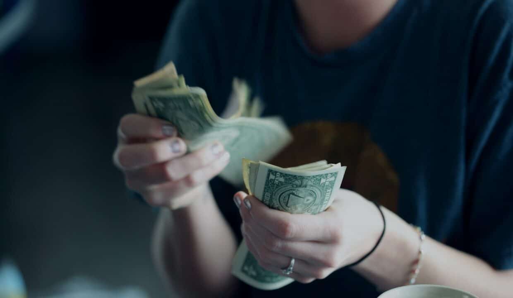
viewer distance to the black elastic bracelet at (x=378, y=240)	68.0 cm
